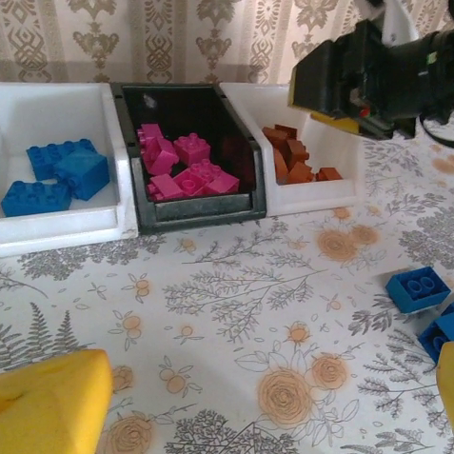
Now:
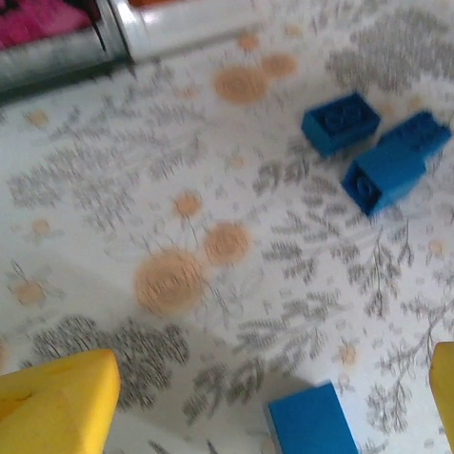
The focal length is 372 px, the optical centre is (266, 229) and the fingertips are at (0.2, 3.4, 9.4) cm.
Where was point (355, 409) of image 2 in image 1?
out of view
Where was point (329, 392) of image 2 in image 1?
out of view
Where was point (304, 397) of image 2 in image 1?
out of view
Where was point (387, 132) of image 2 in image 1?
out of view
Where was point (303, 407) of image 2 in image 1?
out of view
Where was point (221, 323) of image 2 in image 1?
[326, 440]
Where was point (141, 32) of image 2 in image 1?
[277, 200]
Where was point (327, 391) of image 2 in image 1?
out of view
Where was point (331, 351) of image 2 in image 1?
out of view
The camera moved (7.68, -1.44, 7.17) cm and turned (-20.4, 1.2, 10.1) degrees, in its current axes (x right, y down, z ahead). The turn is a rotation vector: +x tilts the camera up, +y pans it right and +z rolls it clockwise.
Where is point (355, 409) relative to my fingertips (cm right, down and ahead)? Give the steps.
In image 1: out of view, so can't triangulate
Depth ≈ 19.7 cm
Right of the camera ≈ 4.7 cm
Down from the camera ≈ 9.7 cm
From the fingertips = (right, down, depth) - fingertips = (4.7, 9.7, 19.7) - (0.2, 3.4, 9.4) = (4.5, 6.3, 10.3) cm
Is that point where the fingertips would close? no
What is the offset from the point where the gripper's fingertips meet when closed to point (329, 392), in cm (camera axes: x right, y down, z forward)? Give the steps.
In image 1: out of view, so can't triangulate
Depth ≈ 17.1 cm
Right of the camera = (x - centre x) * depth / focal length = (329 - 266) * 17.1 / 372 = 2.9 cm
Down from the camera = (y - centre y) * depth / focal length = (392 - 229) * 17.1 / 372 = 7.5 cm
From the fingertips = (right, down, depth) - fingertips = (2.9, 7.5, 17.1) - (0.2, 3.4, 9.4) = (2.7, 4.1, 7.7) cm
Is that point where the fingertips would close? no
